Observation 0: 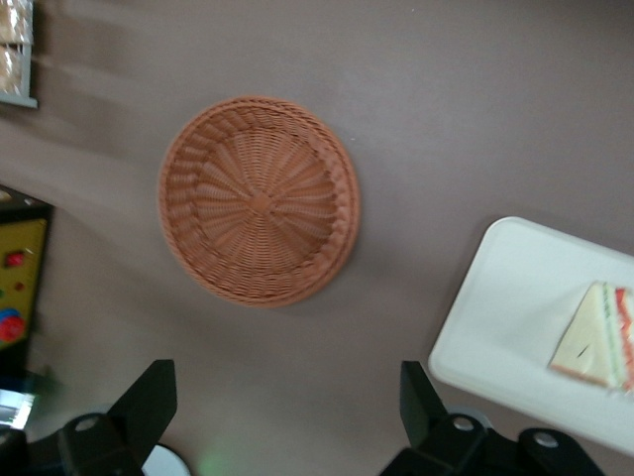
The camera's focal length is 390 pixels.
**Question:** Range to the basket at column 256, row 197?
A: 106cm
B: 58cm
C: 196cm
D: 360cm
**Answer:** B

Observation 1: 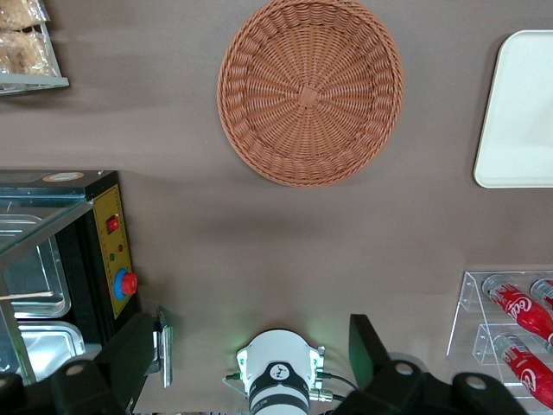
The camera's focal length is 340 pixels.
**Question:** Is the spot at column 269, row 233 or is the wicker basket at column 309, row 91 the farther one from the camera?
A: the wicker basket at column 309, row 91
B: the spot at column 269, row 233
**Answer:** B

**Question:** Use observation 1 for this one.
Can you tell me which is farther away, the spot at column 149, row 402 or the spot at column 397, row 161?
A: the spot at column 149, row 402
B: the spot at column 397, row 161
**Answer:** A

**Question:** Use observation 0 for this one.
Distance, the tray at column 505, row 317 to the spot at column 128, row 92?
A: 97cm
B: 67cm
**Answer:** B

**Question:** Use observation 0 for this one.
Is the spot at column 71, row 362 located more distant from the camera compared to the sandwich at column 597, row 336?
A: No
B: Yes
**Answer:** B

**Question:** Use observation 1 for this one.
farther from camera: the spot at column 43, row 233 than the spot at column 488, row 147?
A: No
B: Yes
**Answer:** A

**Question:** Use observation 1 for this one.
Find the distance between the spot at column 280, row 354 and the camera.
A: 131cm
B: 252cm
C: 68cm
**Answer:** C

